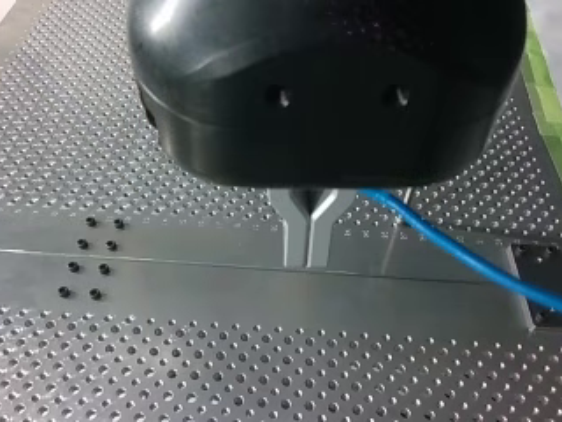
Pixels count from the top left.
please estimate depth for the spot at (151, 146)
(Unit: centimetres) Digits only. Answer: 65.9
Looking at this photo, what's the depth of the spot at (476, 218)? (Unit: centimetres) Digits only. Answer: 59.8
How far into the scene is the spot at (452, 303), counting from the camera? (Unit: centimetres) Digits only. Answer: 52.2
